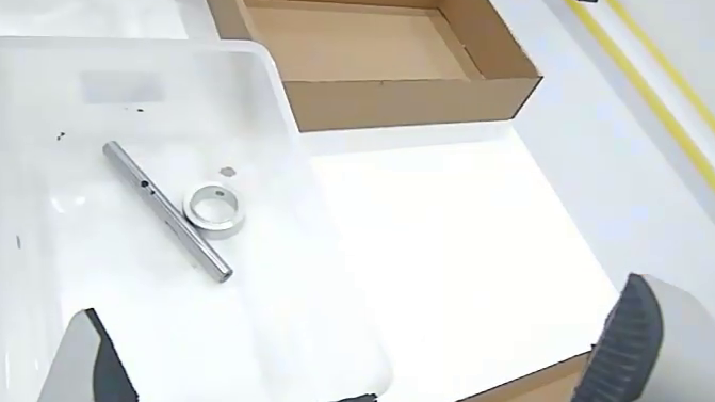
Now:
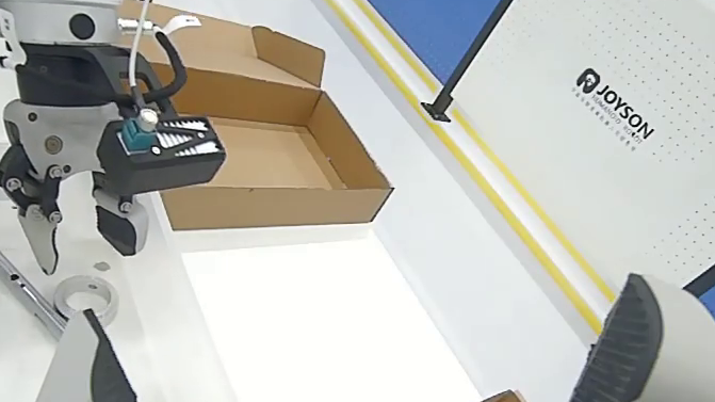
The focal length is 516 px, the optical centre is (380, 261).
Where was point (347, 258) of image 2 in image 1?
[484, 163]
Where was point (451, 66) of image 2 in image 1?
out of view
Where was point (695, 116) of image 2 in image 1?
out of view
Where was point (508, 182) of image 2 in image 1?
[661, 75]
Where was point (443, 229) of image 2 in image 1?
[581, 130]
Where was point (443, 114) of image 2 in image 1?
out of view
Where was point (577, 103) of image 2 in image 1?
out of view
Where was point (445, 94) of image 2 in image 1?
out of view
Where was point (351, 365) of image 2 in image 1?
[488, 283]
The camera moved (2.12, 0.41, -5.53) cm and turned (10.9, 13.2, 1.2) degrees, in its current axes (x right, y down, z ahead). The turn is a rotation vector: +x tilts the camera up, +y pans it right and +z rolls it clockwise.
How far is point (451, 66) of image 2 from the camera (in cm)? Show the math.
Same point in image 1: out of view, so can't triangulate
Estimated depth ≈ 235.4 cm
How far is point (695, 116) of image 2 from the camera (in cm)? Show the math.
Same point in image 1: out of view, so can't triangulate
Estimated depth ≈ 176.5 cm
